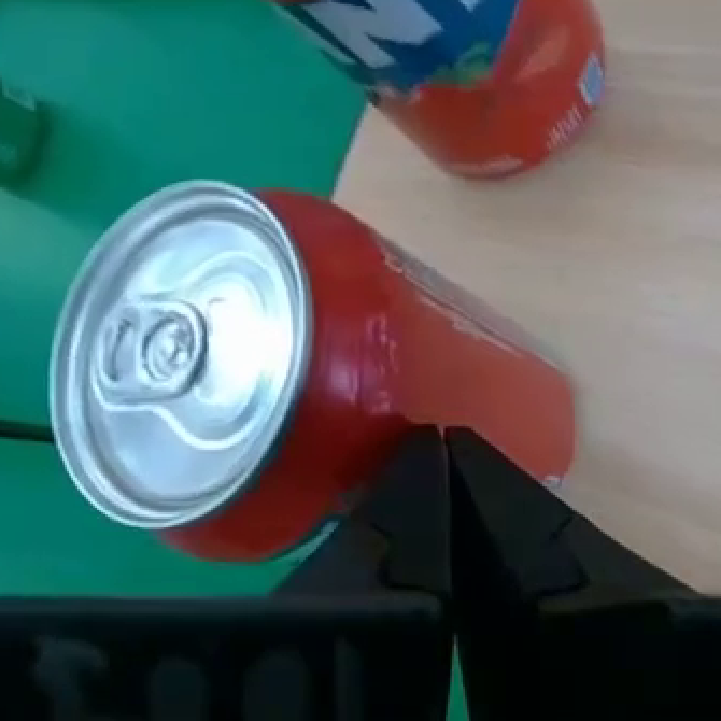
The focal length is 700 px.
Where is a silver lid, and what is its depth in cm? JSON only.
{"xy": [184, 326], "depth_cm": 11.0}
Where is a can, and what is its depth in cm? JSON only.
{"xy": [265, 341], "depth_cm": 10.4}
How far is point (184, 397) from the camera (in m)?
0.109
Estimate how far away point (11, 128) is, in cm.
41.7
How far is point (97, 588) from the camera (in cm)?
33.9
